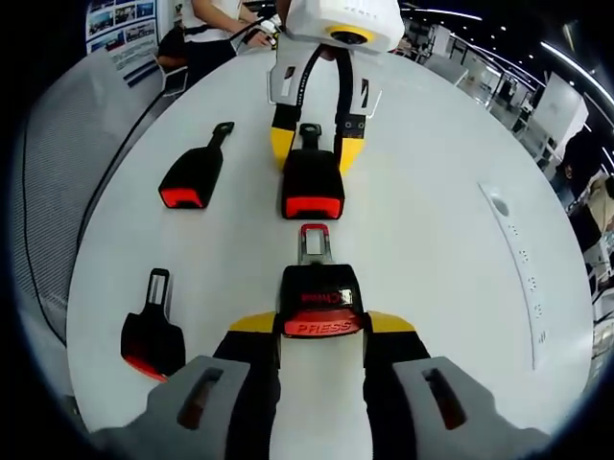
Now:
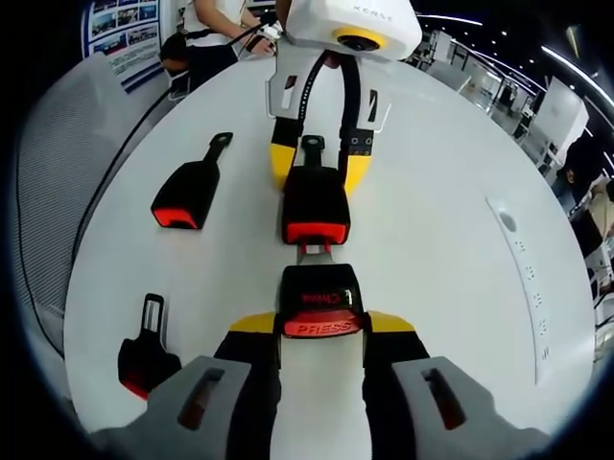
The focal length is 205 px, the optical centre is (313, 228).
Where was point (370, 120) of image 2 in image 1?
[363, 106]
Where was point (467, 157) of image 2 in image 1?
[461, 146]
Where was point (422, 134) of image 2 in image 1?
[417, 123]
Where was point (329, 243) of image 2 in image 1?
[325, 219]
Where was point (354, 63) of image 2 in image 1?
[347, 55]
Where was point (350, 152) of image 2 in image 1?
[344, 135]
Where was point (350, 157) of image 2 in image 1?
[344, 140]
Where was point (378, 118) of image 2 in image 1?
[370, 104]
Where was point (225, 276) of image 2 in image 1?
[229, 250]
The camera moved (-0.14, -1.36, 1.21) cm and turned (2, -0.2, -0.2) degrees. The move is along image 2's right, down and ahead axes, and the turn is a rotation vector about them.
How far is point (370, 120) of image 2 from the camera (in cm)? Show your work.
Same point in image 1: (363, 106)
Lens distortion: too large to triangulate
Estimated depth ≈ 14.2 cm
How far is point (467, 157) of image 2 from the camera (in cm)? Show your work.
Same point in image 1: (461, 146)
Lens distortion: too large to triangulate
Estimated depth ≈ 27.6 cm
